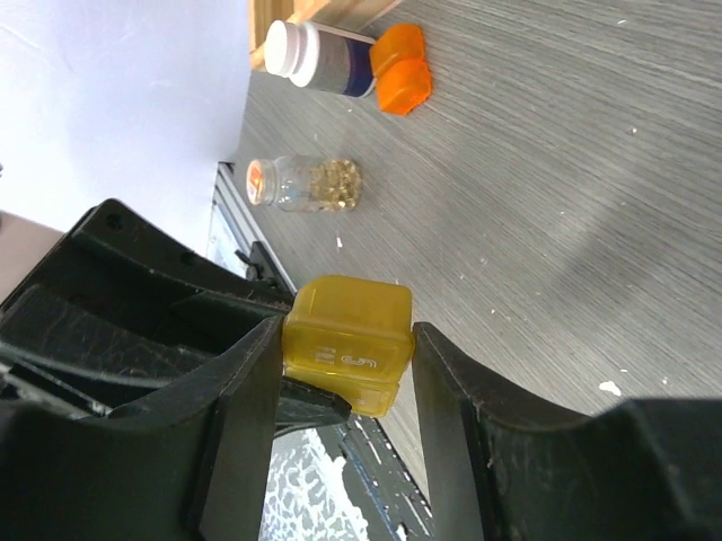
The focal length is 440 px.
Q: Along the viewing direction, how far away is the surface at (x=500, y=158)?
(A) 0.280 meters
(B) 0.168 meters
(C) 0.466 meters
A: A
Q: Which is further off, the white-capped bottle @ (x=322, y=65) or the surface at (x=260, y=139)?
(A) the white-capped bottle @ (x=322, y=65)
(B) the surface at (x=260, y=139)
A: B
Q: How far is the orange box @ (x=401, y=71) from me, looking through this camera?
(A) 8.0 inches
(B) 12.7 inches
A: B
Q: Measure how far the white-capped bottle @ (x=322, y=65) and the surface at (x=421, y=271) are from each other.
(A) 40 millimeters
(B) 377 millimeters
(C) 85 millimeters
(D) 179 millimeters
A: D
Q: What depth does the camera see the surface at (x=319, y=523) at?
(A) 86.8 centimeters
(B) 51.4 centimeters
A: B
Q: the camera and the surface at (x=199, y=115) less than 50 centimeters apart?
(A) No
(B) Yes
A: A
